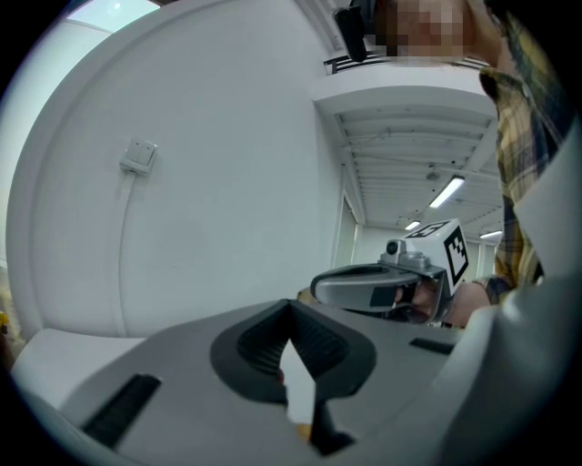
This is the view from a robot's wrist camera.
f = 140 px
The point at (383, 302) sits 10.5 cm from the camera.
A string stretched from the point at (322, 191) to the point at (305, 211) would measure 41.2 cm.
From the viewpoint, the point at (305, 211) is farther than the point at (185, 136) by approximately 71.3 cm.
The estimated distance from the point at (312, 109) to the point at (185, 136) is 119.4 cm.
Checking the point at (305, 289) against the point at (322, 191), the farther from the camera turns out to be the point at (322, 191).
